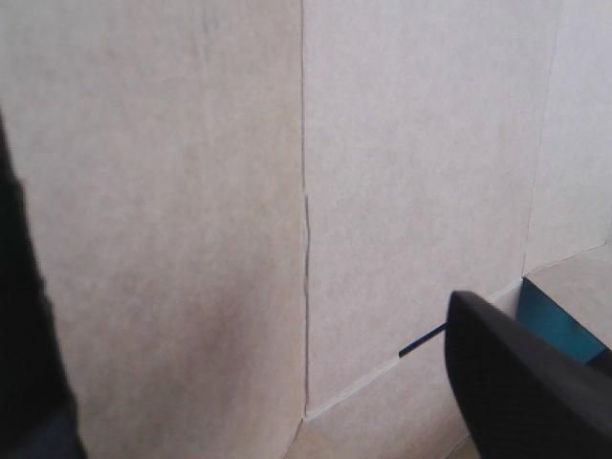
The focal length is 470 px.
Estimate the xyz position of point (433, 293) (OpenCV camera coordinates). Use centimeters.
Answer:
(6.5, 4.4, 23.7)

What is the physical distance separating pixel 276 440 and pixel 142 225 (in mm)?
111

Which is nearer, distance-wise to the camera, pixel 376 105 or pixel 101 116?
pixel 101 116

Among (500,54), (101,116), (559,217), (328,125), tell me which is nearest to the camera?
(101,116)

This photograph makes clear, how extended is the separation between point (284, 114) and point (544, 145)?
0.189m

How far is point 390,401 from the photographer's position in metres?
0.239

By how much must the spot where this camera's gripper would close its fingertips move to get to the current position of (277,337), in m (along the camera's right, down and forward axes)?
(-0.011, 0.016, 0.052)

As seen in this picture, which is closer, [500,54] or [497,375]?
[497,375]

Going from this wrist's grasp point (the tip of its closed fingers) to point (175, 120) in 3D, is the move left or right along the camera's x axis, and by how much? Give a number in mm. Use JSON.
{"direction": "left", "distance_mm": 35}

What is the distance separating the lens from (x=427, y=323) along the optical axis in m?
0.242

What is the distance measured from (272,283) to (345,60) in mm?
79

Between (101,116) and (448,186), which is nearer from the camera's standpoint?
(101,116)

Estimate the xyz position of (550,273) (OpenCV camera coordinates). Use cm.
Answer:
(16.7, 4.6, 32.3)

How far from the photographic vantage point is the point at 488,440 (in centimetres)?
9.8

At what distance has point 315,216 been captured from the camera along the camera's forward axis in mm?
168

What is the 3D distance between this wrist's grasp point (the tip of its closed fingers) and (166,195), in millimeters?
52

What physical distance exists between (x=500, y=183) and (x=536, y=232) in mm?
71

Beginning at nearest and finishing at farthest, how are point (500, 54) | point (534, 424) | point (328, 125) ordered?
1. point (534, 424)
2. point (328, 125)
3. point (500, 54)

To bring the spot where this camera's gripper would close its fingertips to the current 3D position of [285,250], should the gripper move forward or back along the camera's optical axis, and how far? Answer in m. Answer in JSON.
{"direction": "forward", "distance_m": 0.043}

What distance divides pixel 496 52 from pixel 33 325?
204 millimetres

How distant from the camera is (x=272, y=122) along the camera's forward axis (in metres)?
0.145

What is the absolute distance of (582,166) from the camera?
31.7cm

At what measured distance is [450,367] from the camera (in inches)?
4.59

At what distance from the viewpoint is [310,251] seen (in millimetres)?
172

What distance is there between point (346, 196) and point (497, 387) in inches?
3.71

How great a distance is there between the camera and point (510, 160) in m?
0.249

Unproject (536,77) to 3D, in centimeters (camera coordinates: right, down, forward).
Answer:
(11.9, -6.5, 24.3)
